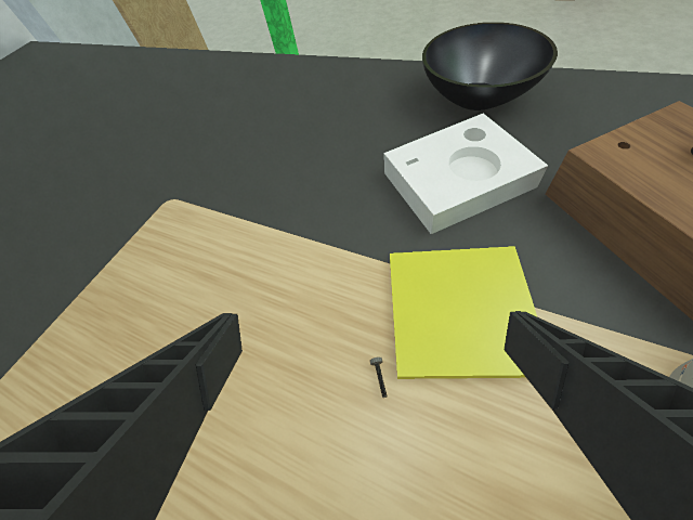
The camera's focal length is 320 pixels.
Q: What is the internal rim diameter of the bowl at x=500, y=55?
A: 136 mm
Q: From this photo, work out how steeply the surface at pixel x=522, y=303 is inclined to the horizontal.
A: 0°
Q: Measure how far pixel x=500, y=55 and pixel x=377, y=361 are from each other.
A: 415 mm
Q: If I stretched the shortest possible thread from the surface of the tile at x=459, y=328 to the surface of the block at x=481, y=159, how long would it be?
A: 25 mm
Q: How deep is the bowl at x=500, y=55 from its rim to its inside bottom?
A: 51 mm
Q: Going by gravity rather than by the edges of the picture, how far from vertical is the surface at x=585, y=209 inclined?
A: 0°
